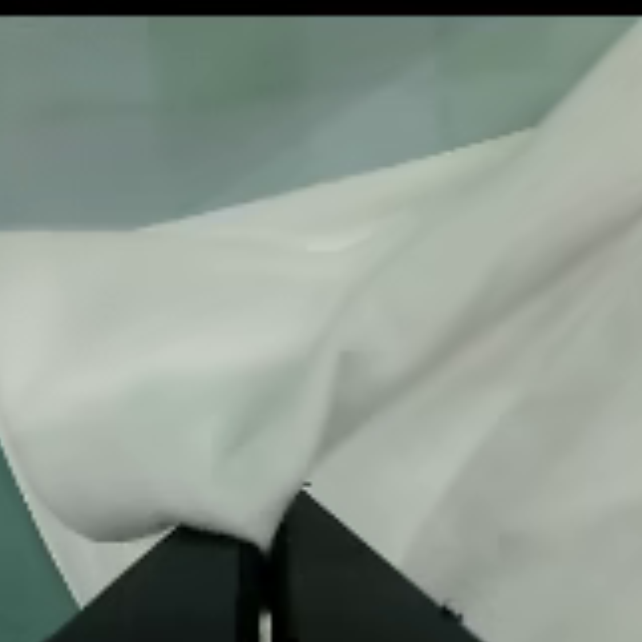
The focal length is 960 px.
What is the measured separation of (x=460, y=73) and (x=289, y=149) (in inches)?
2.16

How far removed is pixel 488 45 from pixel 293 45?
5.8 centimetres

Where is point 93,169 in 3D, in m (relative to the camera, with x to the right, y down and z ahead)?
(-0.056, -0.037, 0.236)

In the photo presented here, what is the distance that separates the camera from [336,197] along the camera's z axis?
10.23 inches

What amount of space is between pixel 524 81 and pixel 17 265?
150 millimetres

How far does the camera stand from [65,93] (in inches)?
9.13

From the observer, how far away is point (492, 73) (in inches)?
10.84

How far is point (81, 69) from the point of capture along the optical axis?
0.233m

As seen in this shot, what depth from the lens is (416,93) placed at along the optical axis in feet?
0.877

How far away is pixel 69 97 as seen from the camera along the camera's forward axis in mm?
232

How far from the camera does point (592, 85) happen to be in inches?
11.25

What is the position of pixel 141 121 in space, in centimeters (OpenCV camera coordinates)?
(-4.5, -5.0, 24.0)

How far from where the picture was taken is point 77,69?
23.2cm

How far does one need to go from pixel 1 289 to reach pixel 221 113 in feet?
0.233

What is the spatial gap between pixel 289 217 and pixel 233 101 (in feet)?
0.108

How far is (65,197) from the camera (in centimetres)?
23.5

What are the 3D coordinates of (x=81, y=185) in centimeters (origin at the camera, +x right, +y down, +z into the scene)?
(-5.9, -3.3, 23.6)

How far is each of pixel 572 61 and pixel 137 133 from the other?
0.129m
